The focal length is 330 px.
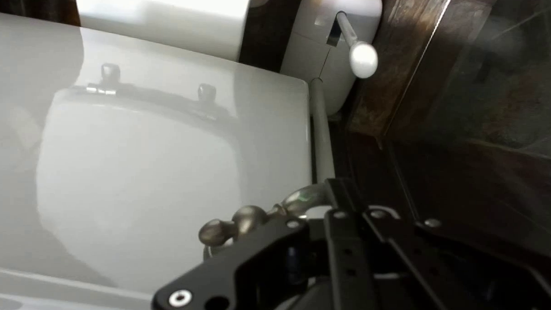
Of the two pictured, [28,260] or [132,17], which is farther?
[132,17]

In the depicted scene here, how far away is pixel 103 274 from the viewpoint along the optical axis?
0.156 meters

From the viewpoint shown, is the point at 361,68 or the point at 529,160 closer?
the point at 361,68

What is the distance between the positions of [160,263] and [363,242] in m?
0.110

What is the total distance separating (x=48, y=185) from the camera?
195mm

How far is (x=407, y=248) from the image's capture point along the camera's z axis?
3.86 inches

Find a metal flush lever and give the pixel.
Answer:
(248, 219)

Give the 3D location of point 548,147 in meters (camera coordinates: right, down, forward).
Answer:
(0.679, -0.018, 0.820)

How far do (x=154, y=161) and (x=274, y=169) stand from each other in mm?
86

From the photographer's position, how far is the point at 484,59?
703 millimetres

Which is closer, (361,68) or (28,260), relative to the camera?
(28,260)

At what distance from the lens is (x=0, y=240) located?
0.529 feet

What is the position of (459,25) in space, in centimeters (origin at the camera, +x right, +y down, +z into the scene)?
(31.8, -22.5, 57.6)

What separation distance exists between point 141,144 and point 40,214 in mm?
83

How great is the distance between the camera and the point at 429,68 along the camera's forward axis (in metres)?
0.620

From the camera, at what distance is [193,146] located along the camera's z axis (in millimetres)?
257

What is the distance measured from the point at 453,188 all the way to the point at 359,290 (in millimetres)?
637

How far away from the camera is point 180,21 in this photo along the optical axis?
0.434 meters
